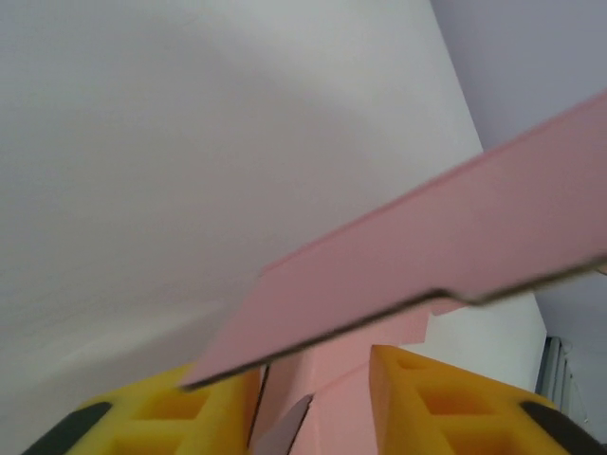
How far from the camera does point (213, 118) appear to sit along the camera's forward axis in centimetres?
18.3

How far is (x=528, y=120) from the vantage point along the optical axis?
0.595 metres

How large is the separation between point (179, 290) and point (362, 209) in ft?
0.524

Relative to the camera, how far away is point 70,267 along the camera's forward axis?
0.119 meters

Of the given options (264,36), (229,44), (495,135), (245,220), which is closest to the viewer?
(245,220)

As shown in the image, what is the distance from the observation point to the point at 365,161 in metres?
0.292

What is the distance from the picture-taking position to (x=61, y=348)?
0.366ft

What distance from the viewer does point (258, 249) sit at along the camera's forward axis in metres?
0.183

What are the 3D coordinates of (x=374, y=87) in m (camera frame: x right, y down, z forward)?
(0.068, -0.130, 0.344)

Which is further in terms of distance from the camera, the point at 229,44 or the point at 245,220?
the point at 229,44

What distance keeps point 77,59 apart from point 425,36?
0.526 metres

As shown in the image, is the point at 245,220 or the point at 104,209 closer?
the point at 104,209

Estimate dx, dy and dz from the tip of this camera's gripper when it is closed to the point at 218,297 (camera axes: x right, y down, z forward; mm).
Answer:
(-37, -5, 66)

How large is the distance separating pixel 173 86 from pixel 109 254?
8.4 centimetres

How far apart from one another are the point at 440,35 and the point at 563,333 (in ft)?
1.835

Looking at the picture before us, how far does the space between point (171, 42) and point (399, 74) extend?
302 mm

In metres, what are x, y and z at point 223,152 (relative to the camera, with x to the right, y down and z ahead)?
(-0.038, -0.037, 0.182)

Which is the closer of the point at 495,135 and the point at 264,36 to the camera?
the point at 264,36

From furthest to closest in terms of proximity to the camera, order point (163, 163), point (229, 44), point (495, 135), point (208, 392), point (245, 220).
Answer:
point (495, 135) → point (229, 44) → point (245, 220) → point (163, 163) → point (208, 392)

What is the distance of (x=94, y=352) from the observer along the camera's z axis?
0.387 feet

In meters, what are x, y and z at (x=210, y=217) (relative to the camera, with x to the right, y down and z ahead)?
(-0.040, -0.004, 0.166)

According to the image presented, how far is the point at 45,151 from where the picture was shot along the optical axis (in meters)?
0.122

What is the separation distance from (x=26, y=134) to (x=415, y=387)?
0.135 metres

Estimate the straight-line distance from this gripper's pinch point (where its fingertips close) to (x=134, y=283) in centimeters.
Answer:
7.5

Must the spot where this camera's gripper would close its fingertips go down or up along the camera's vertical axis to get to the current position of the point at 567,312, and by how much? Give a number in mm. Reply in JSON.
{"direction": "down", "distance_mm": 111}

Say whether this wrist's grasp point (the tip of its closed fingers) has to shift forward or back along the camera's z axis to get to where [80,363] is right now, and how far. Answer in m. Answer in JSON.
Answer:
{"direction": "forward", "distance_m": 0.021}

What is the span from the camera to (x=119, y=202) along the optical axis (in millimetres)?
136
